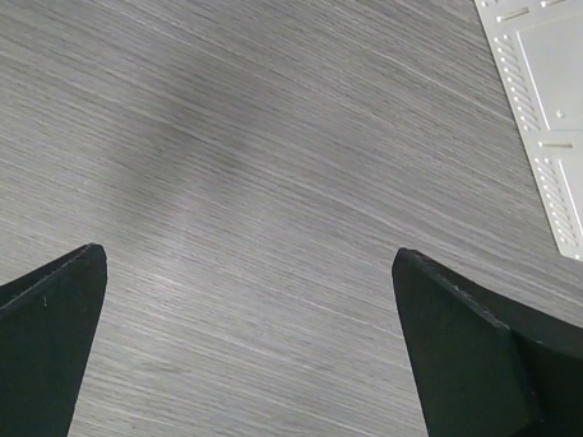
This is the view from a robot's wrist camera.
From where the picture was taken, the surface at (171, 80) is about 27.3 centimeters away.
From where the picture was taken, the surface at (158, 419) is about 30.5 centimeters away.
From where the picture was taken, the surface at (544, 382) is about 7.7 centimeters away.
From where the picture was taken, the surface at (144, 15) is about 26.3 centimeters away.
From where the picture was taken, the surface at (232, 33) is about 27.6 centimeters away.
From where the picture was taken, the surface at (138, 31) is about 26.4 centimeters away.
